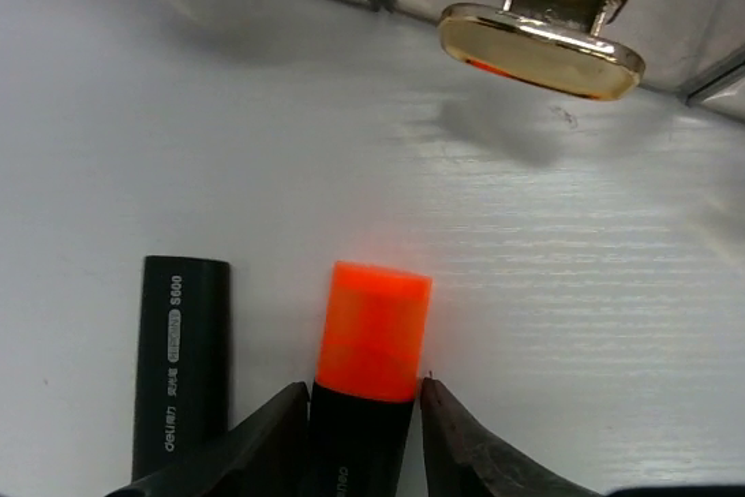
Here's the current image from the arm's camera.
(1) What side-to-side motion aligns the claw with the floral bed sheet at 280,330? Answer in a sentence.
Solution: I can't see the floral bed sheet here.
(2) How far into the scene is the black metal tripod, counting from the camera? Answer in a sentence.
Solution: I don't see any black metal tripod in this image.
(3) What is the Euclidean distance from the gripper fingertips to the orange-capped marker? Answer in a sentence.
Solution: The orange-capped marker is located 2.6 cm from the end effector's fingertips.
